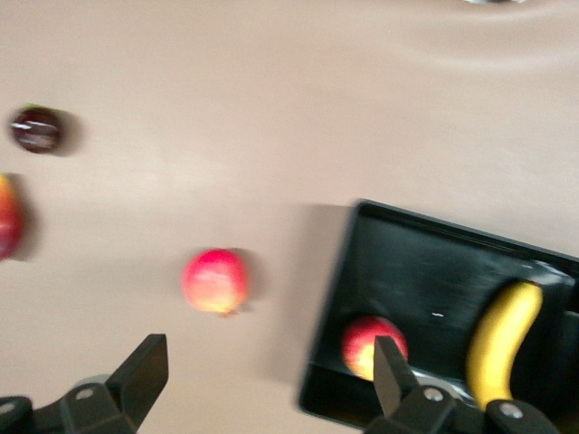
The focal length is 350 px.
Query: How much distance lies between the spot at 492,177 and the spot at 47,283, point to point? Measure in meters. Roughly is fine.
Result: Estimated: 0.62m.
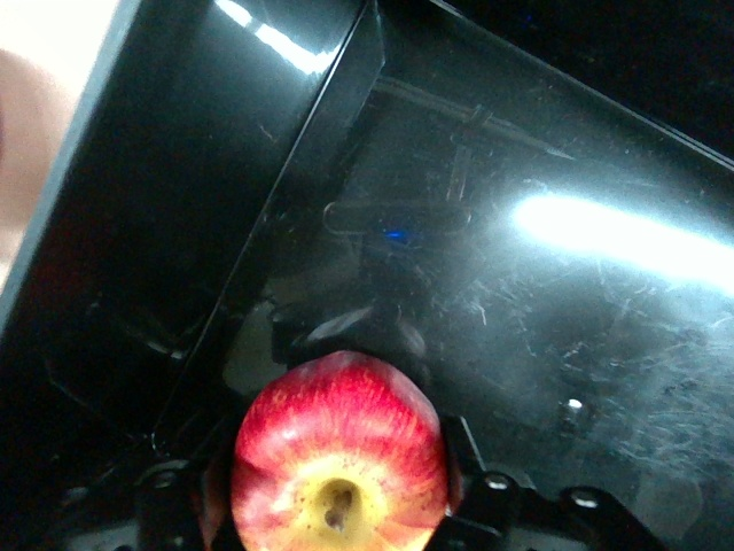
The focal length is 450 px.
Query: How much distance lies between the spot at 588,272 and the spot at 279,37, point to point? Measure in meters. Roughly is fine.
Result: Estimated: 0.14m.
